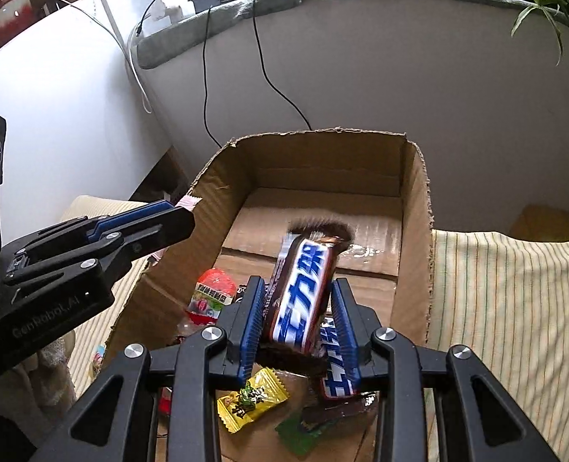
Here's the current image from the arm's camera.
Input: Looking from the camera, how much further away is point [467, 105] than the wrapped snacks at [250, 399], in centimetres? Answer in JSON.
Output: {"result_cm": 19.1}
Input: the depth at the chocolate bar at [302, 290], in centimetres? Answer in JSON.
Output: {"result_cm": 10.8}
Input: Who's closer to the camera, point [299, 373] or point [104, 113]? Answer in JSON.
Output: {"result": "point [299, 373]"}
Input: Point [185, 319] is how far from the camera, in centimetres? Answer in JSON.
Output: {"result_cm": 19.0}
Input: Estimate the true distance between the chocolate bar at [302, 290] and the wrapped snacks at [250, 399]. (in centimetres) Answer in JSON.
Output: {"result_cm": 9.0}
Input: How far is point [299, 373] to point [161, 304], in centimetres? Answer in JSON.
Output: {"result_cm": 12.1}
